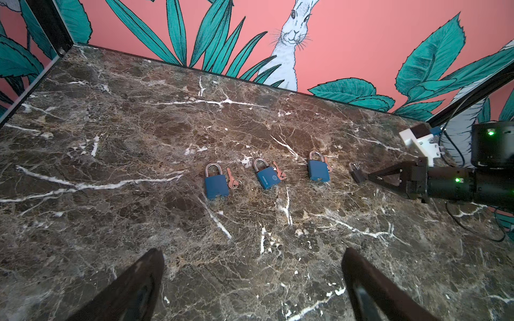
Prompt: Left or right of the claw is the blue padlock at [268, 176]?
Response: Should be right.

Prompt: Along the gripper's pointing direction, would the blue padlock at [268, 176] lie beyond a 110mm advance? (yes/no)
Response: yes

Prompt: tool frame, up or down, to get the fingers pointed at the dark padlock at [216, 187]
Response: Move the gripper down.

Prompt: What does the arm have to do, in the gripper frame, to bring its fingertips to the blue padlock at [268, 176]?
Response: It's 36mm to the right, 105mm down and 235mm forward in the gripper's frame.

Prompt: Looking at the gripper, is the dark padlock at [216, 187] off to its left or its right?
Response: Left!

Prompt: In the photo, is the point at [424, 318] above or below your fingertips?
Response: The point at [424, 318] appears below the fingertips in the photo.

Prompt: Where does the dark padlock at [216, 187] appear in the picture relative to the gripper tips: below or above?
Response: The dark padlock at [216, 187] appears above the gripper tips in the picture.

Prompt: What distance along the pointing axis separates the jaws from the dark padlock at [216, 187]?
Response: The dark padlock at [216, 187] is 197mm ahead.

